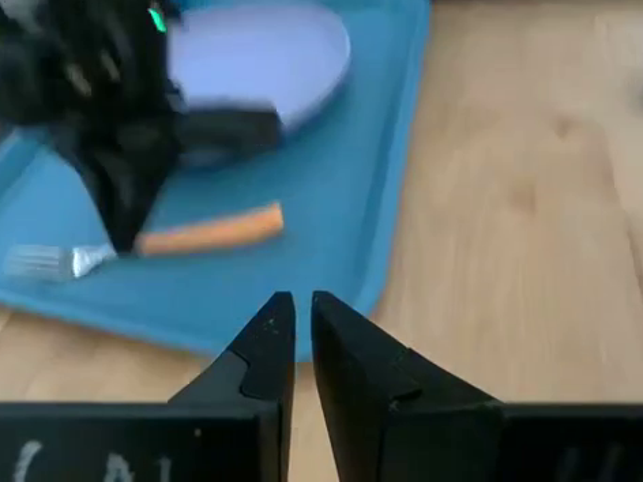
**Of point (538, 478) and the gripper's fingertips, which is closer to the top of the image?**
The gripper's fingertips are nearer the top of the image than point (538, 478).

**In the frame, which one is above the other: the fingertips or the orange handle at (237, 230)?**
In the frame, the orange handle at (237, 230) is above the fingertips.

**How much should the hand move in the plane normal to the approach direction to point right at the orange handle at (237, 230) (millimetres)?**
Shift 25 mm to the left and 43 mm down.

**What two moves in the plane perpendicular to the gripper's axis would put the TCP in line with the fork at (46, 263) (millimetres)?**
To line the gripper up with the fork at (46, 263) in its own frame, it should move 172 mm to the left and 75 mm down.

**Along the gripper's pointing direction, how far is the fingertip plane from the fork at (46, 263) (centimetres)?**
Around 21.2 cm forward.

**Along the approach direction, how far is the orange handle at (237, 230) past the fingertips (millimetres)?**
195 mm forward.

